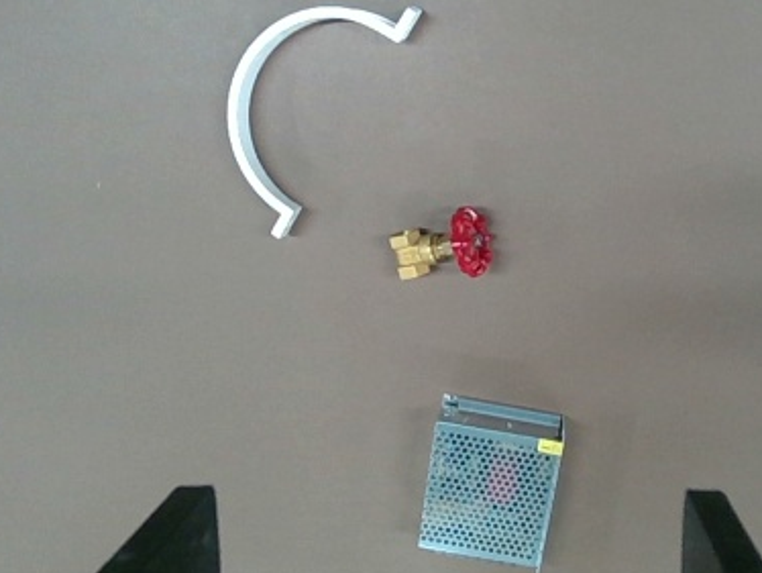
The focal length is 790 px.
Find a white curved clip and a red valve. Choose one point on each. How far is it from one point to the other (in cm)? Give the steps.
White curved clip: at (259, 51), depth ≈ 57.7 cm
Red valve: at (473, 241), depth ≈ 56.7 cm
Gap in the image plane ≈ 21.0 cm
Depth gap = 57.7 − 56.7 = 1.0 cm
Total distance = √(gap in the image plane² + depth gap²) = √(21.0² + 1.0²) = 21.0 cm
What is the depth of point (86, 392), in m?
0.656
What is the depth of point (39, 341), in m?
0.650
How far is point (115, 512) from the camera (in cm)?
67.6
